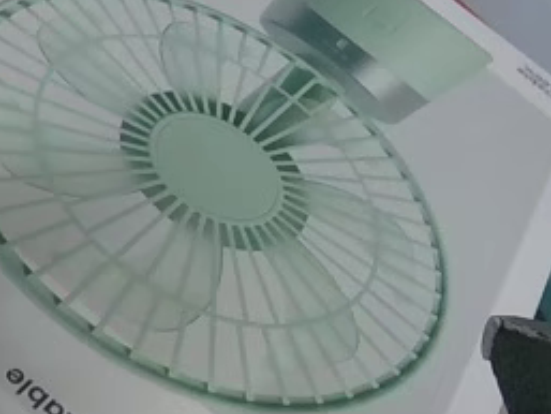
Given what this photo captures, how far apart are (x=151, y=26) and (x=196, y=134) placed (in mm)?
29

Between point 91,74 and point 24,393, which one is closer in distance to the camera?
point 24,393

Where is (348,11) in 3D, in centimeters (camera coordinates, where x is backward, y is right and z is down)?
(-21.2, 1.6, -4.7)

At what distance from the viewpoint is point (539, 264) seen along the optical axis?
0.593ft

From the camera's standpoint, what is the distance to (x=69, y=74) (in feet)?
0.48

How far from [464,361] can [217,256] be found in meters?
0.05

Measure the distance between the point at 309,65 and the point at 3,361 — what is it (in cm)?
10.6

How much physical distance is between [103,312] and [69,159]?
0.03m

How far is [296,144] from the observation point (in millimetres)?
167

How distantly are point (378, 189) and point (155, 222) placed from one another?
0.05 m

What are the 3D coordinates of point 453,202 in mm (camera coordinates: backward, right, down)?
(-180, 35, -1)

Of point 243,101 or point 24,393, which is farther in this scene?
point 243,101

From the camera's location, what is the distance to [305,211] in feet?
0.51

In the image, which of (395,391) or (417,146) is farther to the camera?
(417,146)

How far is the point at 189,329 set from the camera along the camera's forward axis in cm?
12.4

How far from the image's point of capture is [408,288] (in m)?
0.15

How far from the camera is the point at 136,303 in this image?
122mm

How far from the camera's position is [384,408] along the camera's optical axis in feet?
0.44

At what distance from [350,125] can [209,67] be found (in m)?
0.03

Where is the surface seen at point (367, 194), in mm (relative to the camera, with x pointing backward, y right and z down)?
(-168, 17, -2)

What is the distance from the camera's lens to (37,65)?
0.14 metres
